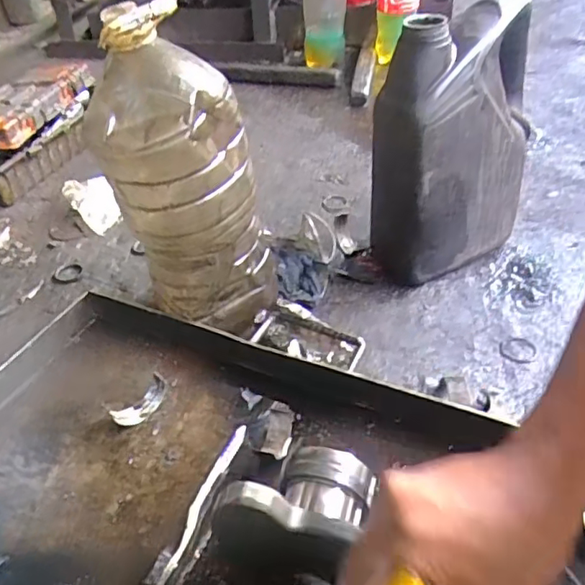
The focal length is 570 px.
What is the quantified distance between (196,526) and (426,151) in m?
0.478

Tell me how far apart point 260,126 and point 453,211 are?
663 millimetres

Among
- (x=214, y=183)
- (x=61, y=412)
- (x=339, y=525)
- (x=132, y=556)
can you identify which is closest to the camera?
(x=339, y=525)

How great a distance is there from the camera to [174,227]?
610mm

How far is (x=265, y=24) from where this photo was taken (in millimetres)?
2052

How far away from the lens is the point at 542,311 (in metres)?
0.762

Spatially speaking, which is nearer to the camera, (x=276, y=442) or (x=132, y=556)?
(x=132, y=556)

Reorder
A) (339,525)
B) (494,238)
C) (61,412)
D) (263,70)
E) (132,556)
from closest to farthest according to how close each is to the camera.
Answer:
(339,525)
(132,556)
(61,412)
(494,238)
(263,70)

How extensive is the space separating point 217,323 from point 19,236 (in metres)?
0.506

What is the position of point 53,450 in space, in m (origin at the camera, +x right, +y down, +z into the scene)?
(-0.267, 0.176, 0.641)

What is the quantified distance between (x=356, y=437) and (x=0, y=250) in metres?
0.710

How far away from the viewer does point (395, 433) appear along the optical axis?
622 mm

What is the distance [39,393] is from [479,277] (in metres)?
0.613

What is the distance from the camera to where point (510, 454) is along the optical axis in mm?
306

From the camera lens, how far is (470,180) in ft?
2.442

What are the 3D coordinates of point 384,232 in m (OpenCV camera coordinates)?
(0.128, -0.085, 0.802)

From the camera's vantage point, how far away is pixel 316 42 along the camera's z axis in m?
1.492

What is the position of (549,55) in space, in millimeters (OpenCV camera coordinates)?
(606, -561, 1354)

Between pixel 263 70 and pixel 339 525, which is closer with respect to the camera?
pixel 339 525

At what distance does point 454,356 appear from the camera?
28.35 inches

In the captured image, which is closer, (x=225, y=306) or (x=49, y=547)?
(x=49, y=547)

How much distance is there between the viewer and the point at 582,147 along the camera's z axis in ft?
3.512

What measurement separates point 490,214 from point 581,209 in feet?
0.717
